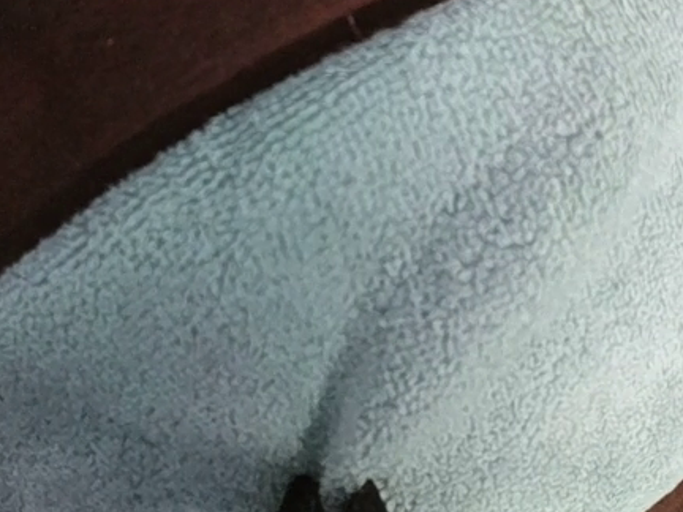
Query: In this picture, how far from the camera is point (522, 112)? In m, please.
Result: ~0.083 m
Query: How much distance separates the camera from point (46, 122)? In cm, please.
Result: ~7.5 cm
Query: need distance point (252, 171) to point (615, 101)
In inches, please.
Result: ~2.6 in
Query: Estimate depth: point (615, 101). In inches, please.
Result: ~3.3 in
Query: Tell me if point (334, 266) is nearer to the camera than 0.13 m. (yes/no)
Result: yes
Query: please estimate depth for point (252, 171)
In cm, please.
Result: ~7.9 cm
